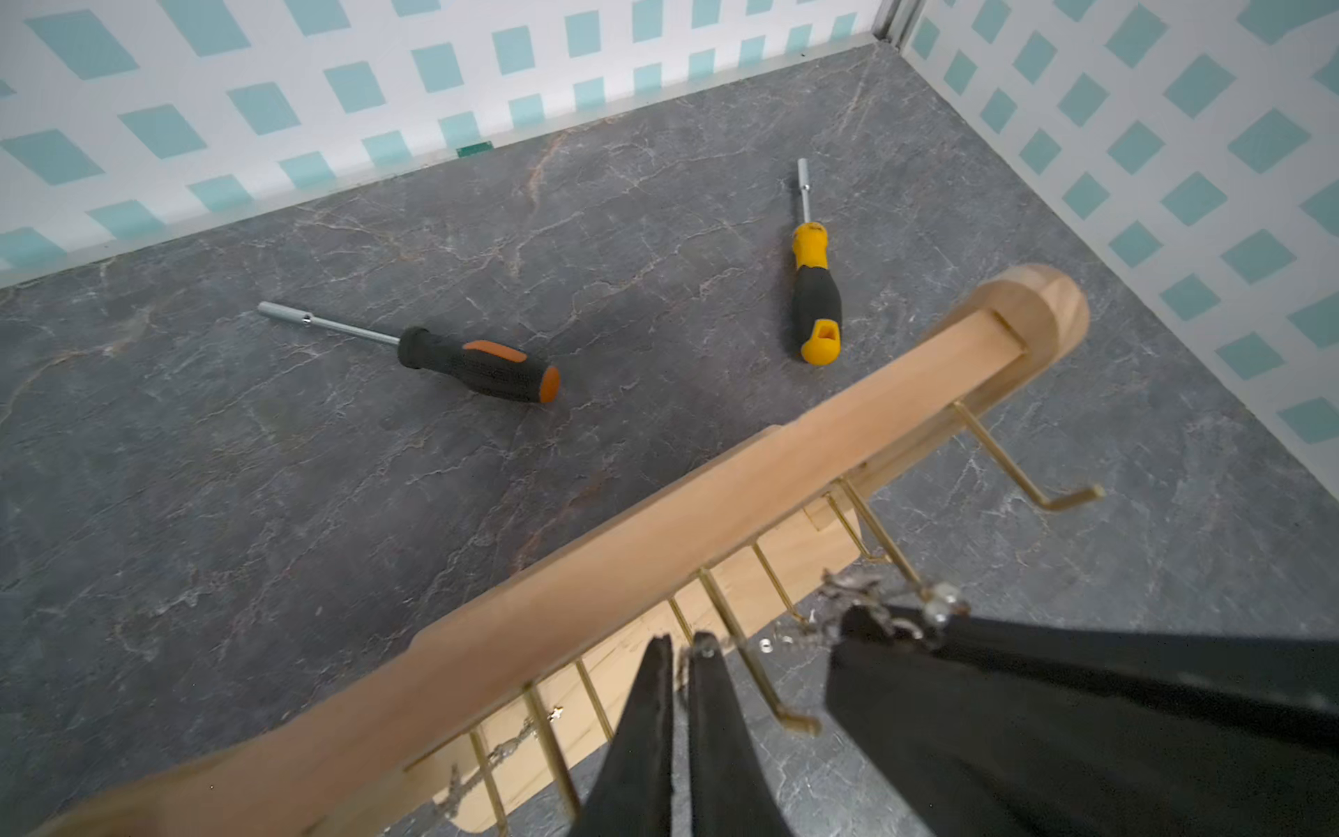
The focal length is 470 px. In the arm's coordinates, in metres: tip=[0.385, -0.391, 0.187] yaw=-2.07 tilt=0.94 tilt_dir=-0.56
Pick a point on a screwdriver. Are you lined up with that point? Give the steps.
Screwdriver: pixel (485, 364)
Spot straight below the gripper: (649, 664)
Error right in the picture ≈ -0.100 m
Error up in the picture ≈ 0.147 m
Picture right, in the arm's axes = (cos(yaw), sin(yaw)) = (cos(-2.07), sin(-2.07)) = (-0.479, -0.878)
Picture up, in the arm's axes = (-sin(yaw), cos(yaw)) = (0.878, -0.479)
Move = error right · picture right + error up · picture up = -0.100 · (-0.479, -0.878) + 0.147 · (0.878, -0.479) = (0.177, 0.017) m
New position = tip + move = (0.385, -0.391) + (0.177, 0.017) = (0.562, -0.374) m
Distance to move = √(0.177² + 0.017²) = 0.178 m
Lined up (within 0.02 m)? 0.178 ≥ 0.02, so no
